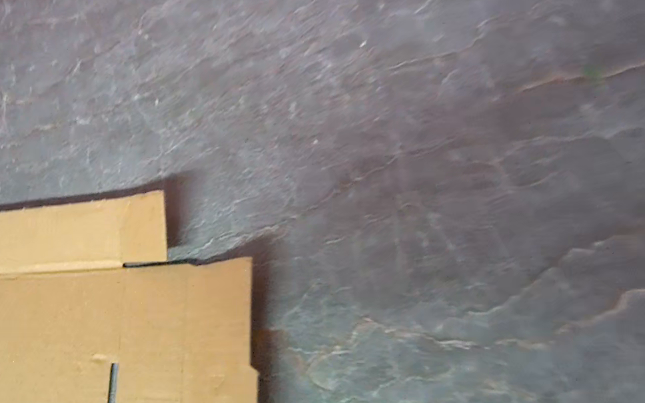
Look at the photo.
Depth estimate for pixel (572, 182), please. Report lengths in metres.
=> 0.235 metres.
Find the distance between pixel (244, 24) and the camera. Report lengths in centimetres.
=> 29.1 centimetres.
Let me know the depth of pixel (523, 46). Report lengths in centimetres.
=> 26.1 centimetres.
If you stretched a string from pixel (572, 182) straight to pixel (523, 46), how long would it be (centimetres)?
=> 7.1 centimetres.
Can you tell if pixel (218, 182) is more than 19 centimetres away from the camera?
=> Yes.
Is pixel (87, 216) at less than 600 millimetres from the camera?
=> Yes.
